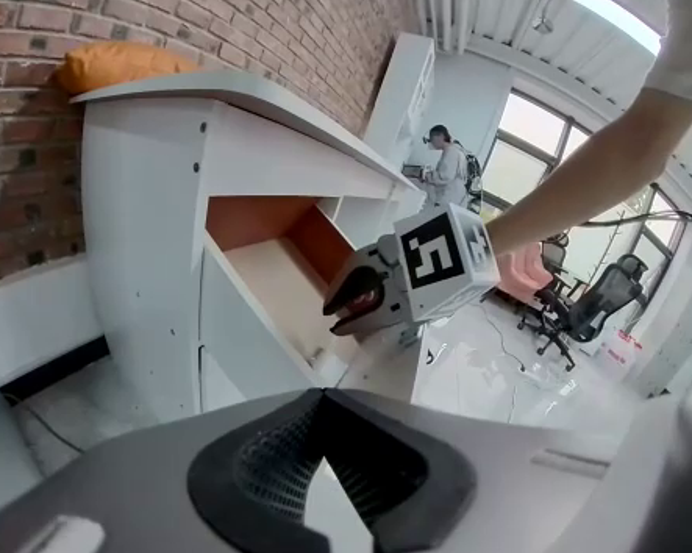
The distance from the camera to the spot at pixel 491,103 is 2.3m.
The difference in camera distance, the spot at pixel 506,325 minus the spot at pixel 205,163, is 1.9m.
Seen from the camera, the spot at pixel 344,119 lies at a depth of 1.4m.
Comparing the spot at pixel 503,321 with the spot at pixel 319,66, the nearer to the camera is the spot at pixel 319,66.
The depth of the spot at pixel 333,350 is 0.4m.
